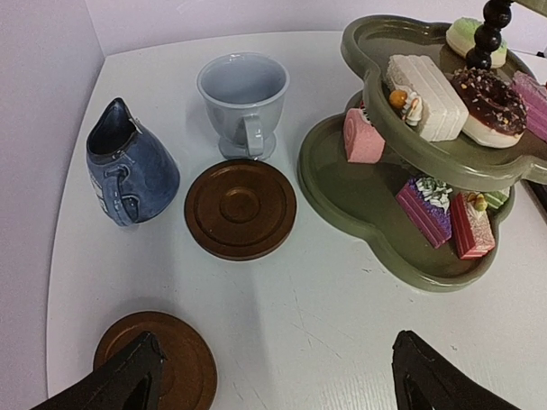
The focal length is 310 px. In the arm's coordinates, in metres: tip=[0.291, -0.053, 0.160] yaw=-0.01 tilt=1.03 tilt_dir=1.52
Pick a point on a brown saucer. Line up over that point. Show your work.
Brown saucer: at (241, 202)
Going straight down, the gripper lands at: (268, 364)
Error right in the image ≈ -0.029 m
Error up in the image ≈ 0.151 m
Image right, in the arm's axes = (cos(yaw), sin(yaw)) = (cos(-0.01), sin(-0.01)) = (1.000, -0.010)
Image up, in the arm's axes = (-sin(yaw), cos(yaw)) = (0.010, 1.000)
Move = error right × image right + error up × image up = -0.029 × (1.000, -0.010) + 0.151 × (0.010, 1.000) = (-0.027, 0.151) m
Goal = tip + move = (0.291, -0.053) + (-0.027, 0.151) = (0.264, 0.098) m
Length of the move = √((-0.027)² + 0.151²) = 0.153 m
Lined up before the move (within 0.02 m)? 0.153 ≥ 0.02, so no
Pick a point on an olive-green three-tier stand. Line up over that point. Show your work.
Olive-green three-tier stand: at (351, 195)
Going straight down, the gripper lands at: (268, 364)
Error right in the image ≈ 0.084 m
Error up in the image ≈ 0.163 m
Image right, in the arm's axes = (cos(yaw), sin(yaw)) = (cos(-0.01), sin(-0.01)) = (1.000, -0.010)
Image up, in the arm's axes = (-sin(yaw), cos(yaw)) = (0.010, 1.000)
Move = error right × image right + error up × image up = 0.084 × (1.000, -0.010) + 0.163 × (0.010, 1.000) = (0.086, 0.162) m
Goal = tip + move = (0.291, -0.053) + (0.086, 0.162) = (0.377, 0.109) m
Length of the move = √(0.086² + 0.162²) = 0.183 m
Lined up before the move (within 0.02 m)? 0.183 ≥ 0.02, so no
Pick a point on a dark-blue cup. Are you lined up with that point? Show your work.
Dark-blue cup: at (135, 176)
Going straight down, the gripper lands at: (268, 364)
Error right in the image ≈ -0.121 m
Error up in the image ≈ 0.144 m
Image right, in the arm's axes = (cos(yaw), sin(yaw)) = (cos(-0.01), sin(-0.01)) = (1.000, -0.010)
Image up, in the arm's axes = (-sin(yaw), cos(yaw)) = (0.010, 1.000)
Move = error right × image right + error up × image up = -0.121 × (1.000, -0.010) + 0.144 × (0.010, 1.000) = (-0.120, 0.145) m
Goal = tip + move = (0.291, -0.053) + (-0.120, 0.145) = (0.171, 0.092) m
Length of the move = √((-0.120)² + 0.145²) = 0.188 m
Lined up (within 0.02 m)? 0.188 ≥ 0.02, so no
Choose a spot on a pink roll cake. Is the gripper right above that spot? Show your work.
Pink roll cake: at (542, 108)
Going straight down, the gripper lands at: (268, 364)
Error right in the image ≈ 0.212 m
Error up in the image ≈ 0.147 m
Image right, in the arm's axes = (cos(yaw), sin(yaw)) = (cos(-0.01), sin(-0.01)) = (1.000, -0.010)
Image up, in the arm's axes = (-sin(yaw), cos(yaw)) = (0.010, 1.000)
Move = error right × image right + error up × image up = 0.212 × (1.000, -0.010) + 0.147 × (0.010, 1.000) = (0.213, 0.145) m
Goal = tip + move = (0.291, -0.053) + (0.213, 0.145) = (0.504, 0.092) m
Length of the move = √(0.213² + 0.145²) = 0.258 m
Lined up (within 0.02 m)? 0.258 ≥ 0.02, so no
